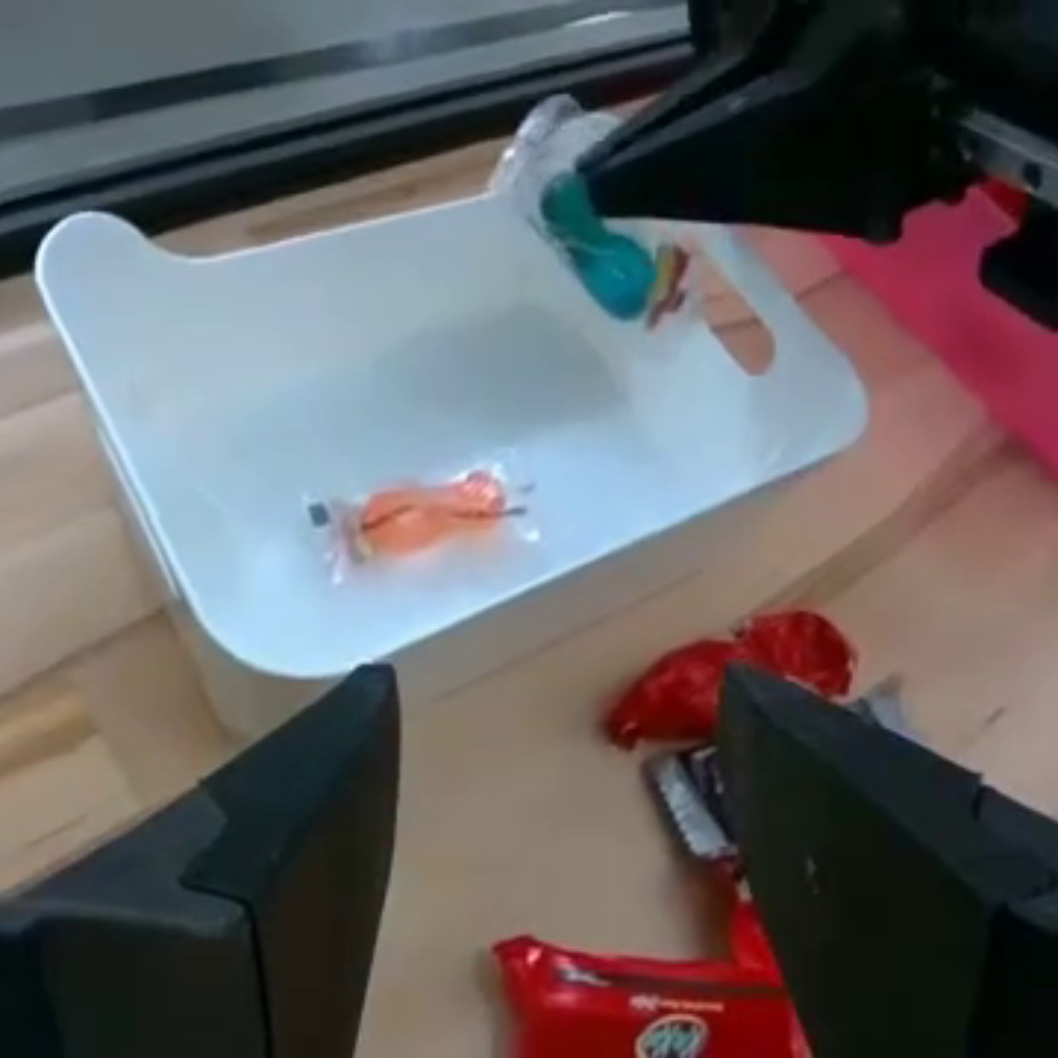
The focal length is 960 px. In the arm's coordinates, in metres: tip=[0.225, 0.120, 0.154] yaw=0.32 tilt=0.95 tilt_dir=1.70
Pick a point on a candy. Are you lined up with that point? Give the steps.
Candy: pixel (609, 260)
Going straight down, the gripper lands at: (360, 948)
Error right in the image ≈ 0.046 m
Error up in the image ≈ 0.167 m
Image right, in the arm's axes = (cos(yaw), sin(yaw)) = (cos(0.32), sin(0.32)) = (0.949, 0.315)
Image up, in the arm's axes = (-sin(yaw), cos(yaw)) = (-0.315, 0.949)
Move = error right · image right + error up · image up = 0.046 · (0.949, 0.315) + 0.167 · (-0.315, 0.949) = (-0.009, 0.173) m
Target = tip + move = (0.225, 0.120) + (-0.009, 0.173) = (0.216, 0.293) m
Distance to move = √((-0.009)² + 0.173²) = 0.173 m
Lined up (within 0.02 m)? 0.173 ≥ 0.02, so no
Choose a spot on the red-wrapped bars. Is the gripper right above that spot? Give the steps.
Red-wrapped bars: pixel (683, 689)
Going straight down, the gripper lands at: (360, 948)
Error right in the image ≈ 0.084 m
Error up in the image ≈ 0.068 m
Image right, in the arm's axes = (cos(yaw), sin(yaw)) = (cos(0.32), sin(0.32)) = (0.949, 0.315)
Image up, in the arm's axes = (-sin(yaw), cos(yaw)) = (-0.315, 0.949)
Move = error right · image right + error up · image up = 0.084 · (0.949, 0.315) + 0.068 · (-0.315, 0.949) = (0.058, 0.091) m
Target = tip + move = (0.225, 0.120) + (0.058, 0.091) = (0.283, 0.211) m
Distance to move = √(0.058² + 0.091²) = 0.108 m
Lined up (within 0.02 m)? 0.108 ≥ 0.02, so no
